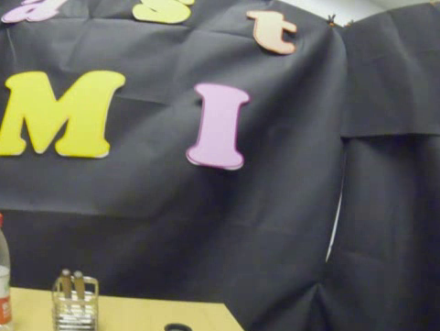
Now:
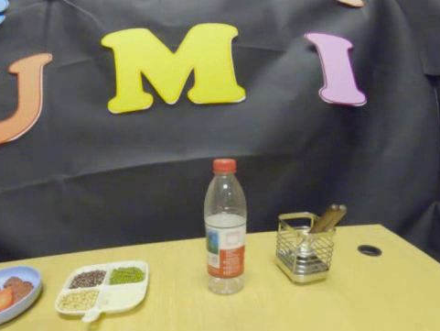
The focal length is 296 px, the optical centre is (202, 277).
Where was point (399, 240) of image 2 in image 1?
[229, 323]
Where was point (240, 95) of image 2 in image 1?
[103, 151]
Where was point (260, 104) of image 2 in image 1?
[121, 161]
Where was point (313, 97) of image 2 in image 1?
[179, 157]
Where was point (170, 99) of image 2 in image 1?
[39, 148]
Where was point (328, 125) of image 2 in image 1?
[192, 189]
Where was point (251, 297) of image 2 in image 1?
out of view
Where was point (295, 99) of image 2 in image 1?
[157, 158]
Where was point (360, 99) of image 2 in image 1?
[236, 162]
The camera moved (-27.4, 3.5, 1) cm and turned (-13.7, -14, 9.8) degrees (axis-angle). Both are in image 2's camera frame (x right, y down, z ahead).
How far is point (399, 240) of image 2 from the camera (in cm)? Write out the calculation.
Match in image 1: (229, 323)
Lens distortion: too large to triangulate
Depth ≈ 65.6 cm
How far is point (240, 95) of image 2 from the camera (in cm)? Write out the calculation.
Match in image 1: (103, 151)
Lens distortion: too large to triangulate
Depth ≈ 61.6 cm
